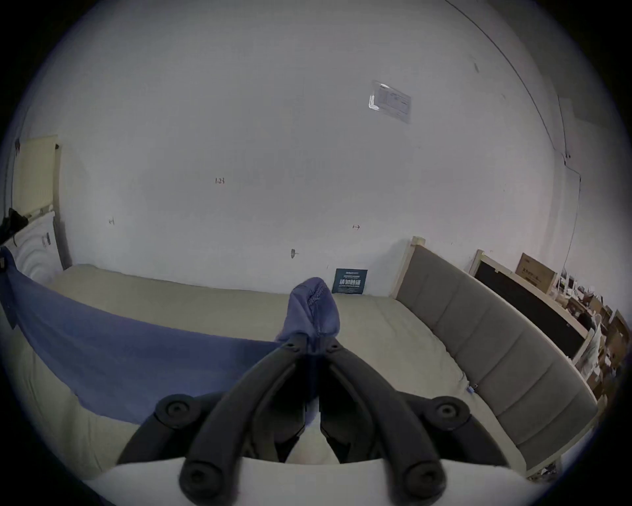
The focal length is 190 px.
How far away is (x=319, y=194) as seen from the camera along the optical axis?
2.468 feet

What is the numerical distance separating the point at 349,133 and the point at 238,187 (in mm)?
505

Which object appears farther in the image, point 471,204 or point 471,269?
point 471,269

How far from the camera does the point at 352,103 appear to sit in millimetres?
615

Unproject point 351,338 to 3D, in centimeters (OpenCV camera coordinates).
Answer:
(12.9, 30.8, 62.8)

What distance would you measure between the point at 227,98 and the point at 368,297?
3.678 feet

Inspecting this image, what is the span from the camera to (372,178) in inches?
30.07

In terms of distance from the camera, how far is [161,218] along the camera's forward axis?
63.6cm

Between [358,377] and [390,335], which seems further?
[390,335]

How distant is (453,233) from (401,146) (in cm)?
65.9

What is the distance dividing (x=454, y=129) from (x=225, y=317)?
1465 mm

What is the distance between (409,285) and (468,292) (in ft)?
1.108

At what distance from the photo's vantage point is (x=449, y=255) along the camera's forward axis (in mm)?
1047

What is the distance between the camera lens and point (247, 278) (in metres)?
0.835

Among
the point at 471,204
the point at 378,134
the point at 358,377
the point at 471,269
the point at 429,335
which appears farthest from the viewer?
the point at 471,269

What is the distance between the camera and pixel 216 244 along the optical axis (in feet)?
2.437

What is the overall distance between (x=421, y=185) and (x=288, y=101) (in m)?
0.732

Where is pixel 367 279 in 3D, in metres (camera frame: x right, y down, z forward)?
(0.277, 0.138, 0.973)

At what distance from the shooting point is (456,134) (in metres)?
0.728

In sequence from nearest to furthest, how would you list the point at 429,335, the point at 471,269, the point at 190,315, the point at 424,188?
the point at 190,315 → the point at 429,335 → the point at 424,188 → the point at 471,269

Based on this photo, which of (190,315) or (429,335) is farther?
(429,335)

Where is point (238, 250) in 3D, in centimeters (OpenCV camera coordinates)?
(-33.8, -1.4, 77.5)

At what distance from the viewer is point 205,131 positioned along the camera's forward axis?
0.550 metres
